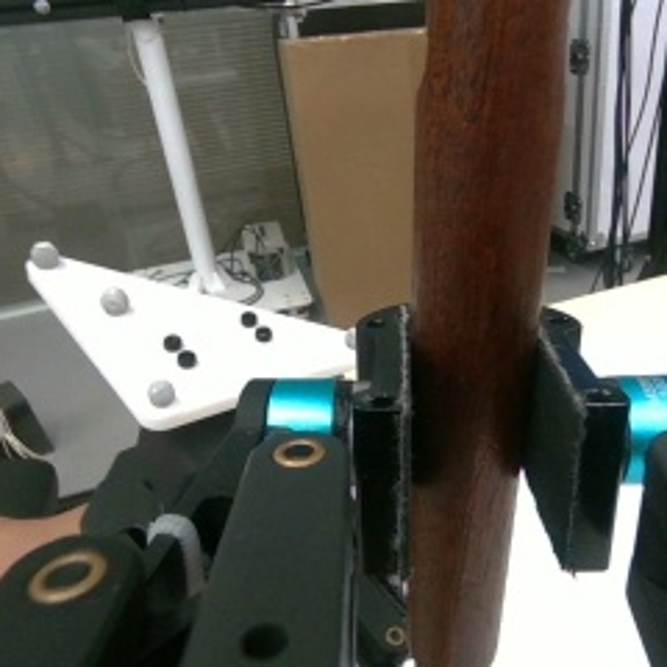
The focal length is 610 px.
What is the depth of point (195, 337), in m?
0.149
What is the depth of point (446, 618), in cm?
11.1
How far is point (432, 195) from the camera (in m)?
0.080
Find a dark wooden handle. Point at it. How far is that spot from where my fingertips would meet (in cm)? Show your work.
Where the fingertips would meet: pixel (447, 368), depth ≈ 11.2 cm
Dark wooden handle: pixel (493, 90), depth ≈ 7.3 cm
Ahead = object depth - fingertip depth = 7.3 - 11.2 = -3.9 cm
Right of the fingertips ≈ 0.2 cm
Down from the fingertips ≈ -3.6 cm
Total distance = √(ahead² + right² + down²) = √((-3.9)² + 0.2² + (-3.6)²) = 5.3 cm
